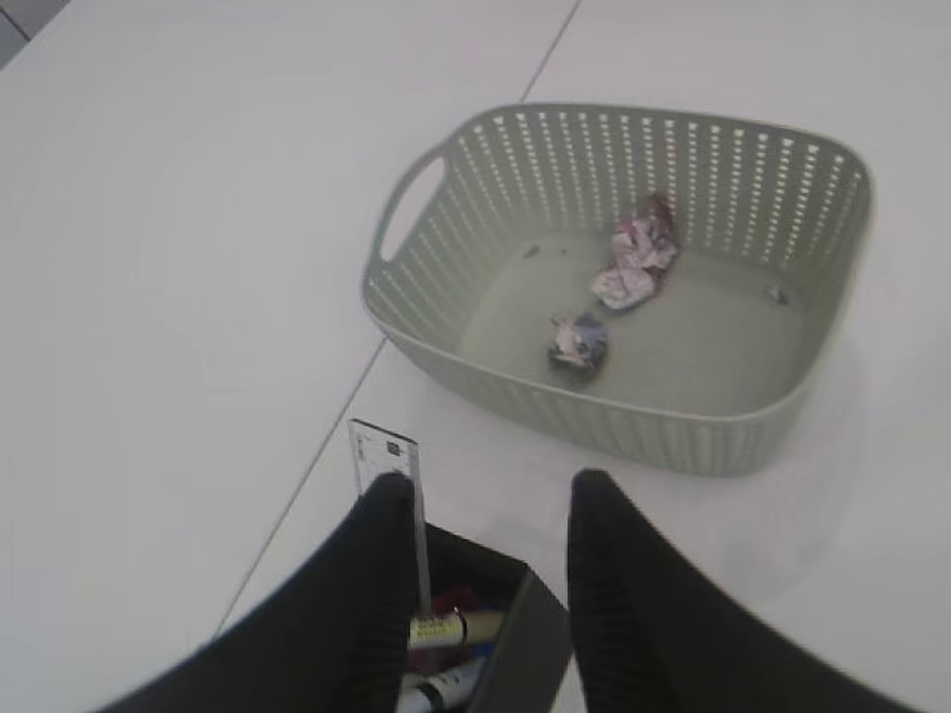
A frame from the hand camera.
I need the offset from my fingertips to the pen holder at pixel column 519, row 645 along my own left/right, up/down and forward/back axes.
Options: 12 mm right, then 116 mm up, then 94 mm forward | 12 mm right, then 116 mm down, then 94 mm forward
12 mm right, then 116 mm down, then 94 mm forward
Lateral shift needed to align the end effector with the basket at pixel column 446, row 318?
Options: 21 mm right | 21 mm left
21 mm left
What's the along-axis gap between the gripper tips and the ruler at pixel column 387, row 453?
Options: 240 mm | 26 mm | 114 mm | 54 mm
114 mm
how much to nudge the hand left or right for the ruler at pixel column 387, row 453
Options: 33 mm left | 33 mm right
33 mm left
